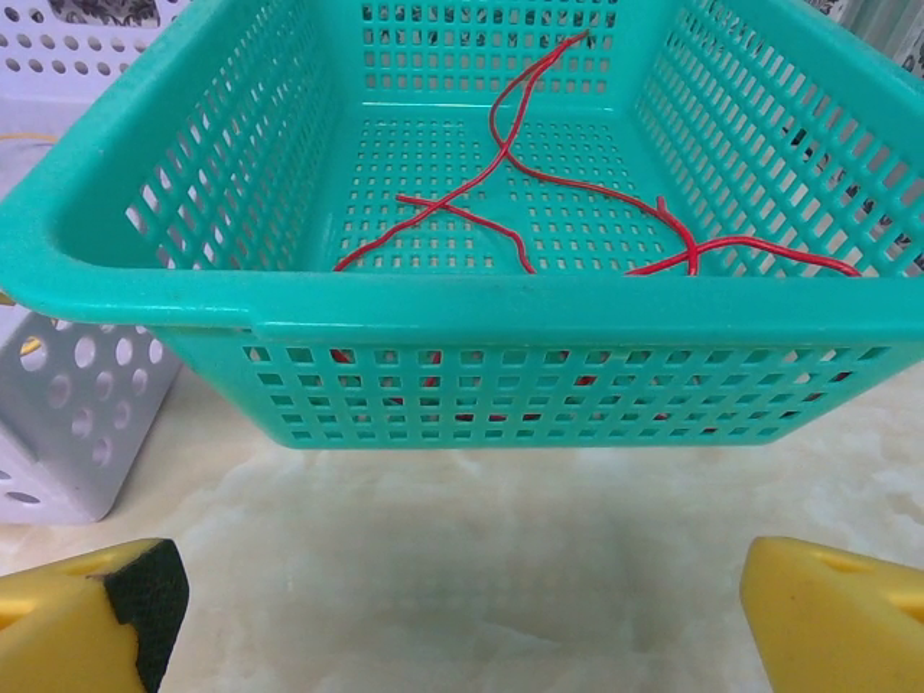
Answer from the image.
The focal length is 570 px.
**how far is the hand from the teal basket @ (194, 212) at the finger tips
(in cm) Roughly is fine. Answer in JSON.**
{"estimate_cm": 15}

